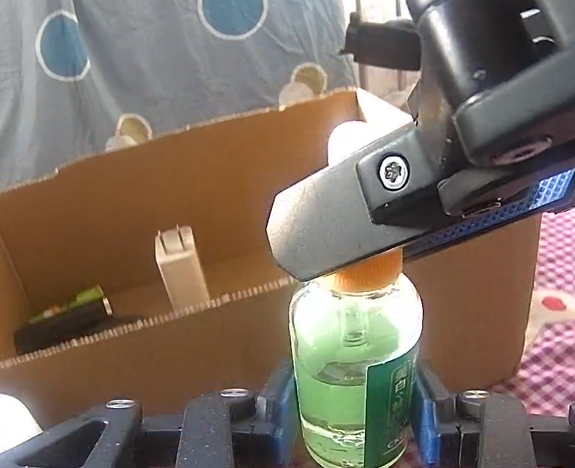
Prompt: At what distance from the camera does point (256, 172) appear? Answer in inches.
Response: The camera is 15.2 in from point (256, 172).

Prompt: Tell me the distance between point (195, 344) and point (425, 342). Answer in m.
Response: Somewhere around 0.102 m.

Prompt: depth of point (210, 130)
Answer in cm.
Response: Approximately 36.5 cm.

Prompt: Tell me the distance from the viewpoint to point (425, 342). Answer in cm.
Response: Around 22.4 cm.

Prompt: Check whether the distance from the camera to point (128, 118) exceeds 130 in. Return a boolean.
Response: False

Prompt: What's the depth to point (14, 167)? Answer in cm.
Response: Depth: 141.8 cm.

